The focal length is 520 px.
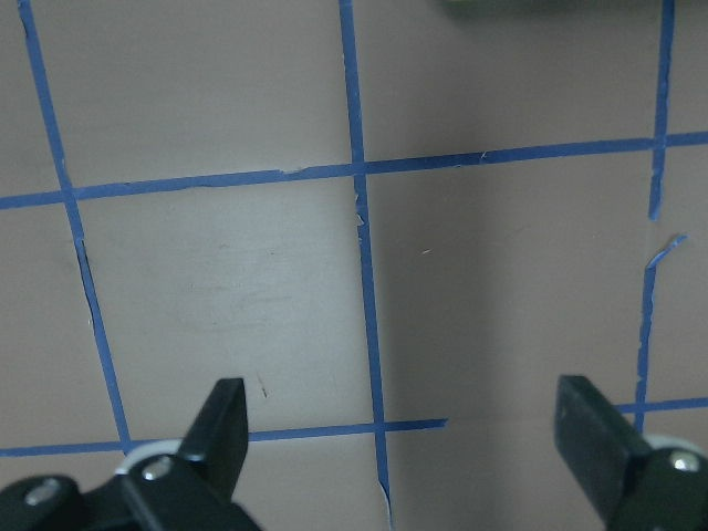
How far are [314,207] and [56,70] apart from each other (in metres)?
0.224

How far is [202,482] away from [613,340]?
439 mm

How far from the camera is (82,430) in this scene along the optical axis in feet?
1.592

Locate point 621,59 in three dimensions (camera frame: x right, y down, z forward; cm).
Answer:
(19.7, -15.6, 39.4)

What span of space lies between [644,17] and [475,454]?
0.394m

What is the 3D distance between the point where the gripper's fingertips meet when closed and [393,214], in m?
0.280

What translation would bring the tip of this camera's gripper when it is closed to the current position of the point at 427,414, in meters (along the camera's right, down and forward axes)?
(0.048, 0.101, 0.319)

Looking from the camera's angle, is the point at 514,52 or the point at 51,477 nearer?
the point at 51,477

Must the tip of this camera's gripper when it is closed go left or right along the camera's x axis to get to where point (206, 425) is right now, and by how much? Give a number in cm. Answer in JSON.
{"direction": "left", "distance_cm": 4.7}

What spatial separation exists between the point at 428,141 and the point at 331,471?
1.048 ft

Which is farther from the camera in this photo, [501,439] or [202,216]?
[501,439]

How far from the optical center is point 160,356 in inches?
18.20

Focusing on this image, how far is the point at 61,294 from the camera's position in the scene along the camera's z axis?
0.447 m

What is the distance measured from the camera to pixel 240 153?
1.358 ft

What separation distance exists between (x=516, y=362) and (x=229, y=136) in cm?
31.2

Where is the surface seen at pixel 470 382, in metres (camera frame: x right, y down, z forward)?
(0.097, 0.108, 0.469)

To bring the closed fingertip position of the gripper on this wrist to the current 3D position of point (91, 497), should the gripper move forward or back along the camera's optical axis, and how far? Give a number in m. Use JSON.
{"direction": "back", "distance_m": 0.059}

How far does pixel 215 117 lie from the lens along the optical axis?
0.406 meters

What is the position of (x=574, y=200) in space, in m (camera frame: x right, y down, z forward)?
(0.173, -0.052, 0.424)

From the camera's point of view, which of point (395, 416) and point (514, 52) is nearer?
point (514, 52)

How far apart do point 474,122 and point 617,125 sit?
11.4 centimetres

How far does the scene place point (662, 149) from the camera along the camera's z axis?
0.413 metres

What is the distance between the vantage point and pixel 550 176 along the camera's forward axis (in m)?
0.419

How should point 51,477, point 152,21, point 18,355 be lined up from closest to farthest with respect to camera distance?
1. point 51,477
2. point 152,21
3. point 18,355

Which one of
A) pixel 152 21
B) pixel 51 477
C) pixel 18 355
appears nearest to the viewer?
pixel 51 477

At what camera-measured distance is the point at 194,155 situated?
0.414m

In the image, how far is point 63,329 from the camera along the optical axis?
1.496 feet
